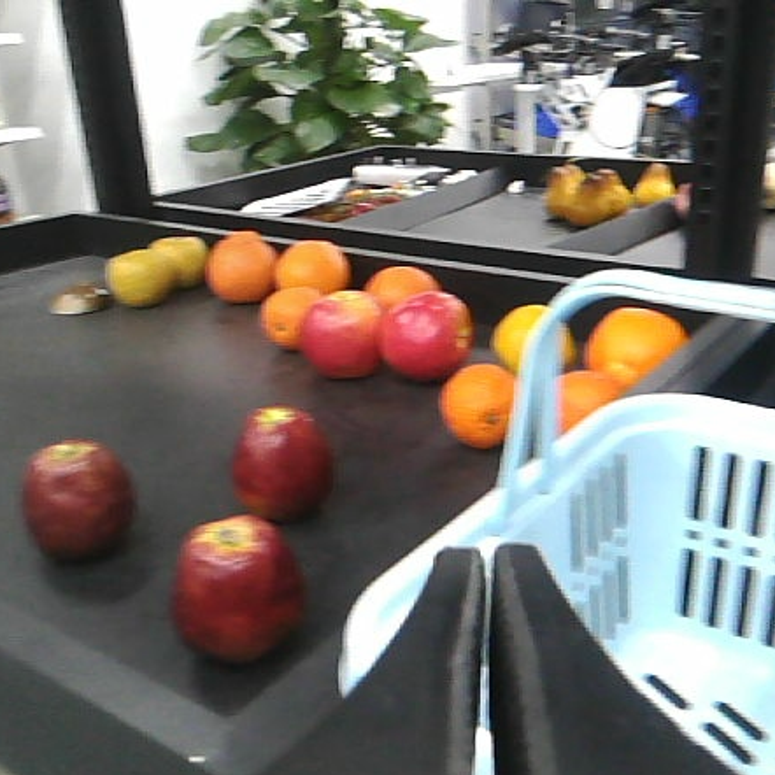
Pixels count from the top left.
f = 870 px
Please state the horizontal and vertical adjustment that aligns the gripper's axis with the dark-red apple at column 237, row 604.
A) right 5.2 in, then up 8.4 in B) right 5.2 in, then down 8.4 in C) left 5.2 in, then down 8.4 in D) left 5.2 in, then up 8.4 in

C

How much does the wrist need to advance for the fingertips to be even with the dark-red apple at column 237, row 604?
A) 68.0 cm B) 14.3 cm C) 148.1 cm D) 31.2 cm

D

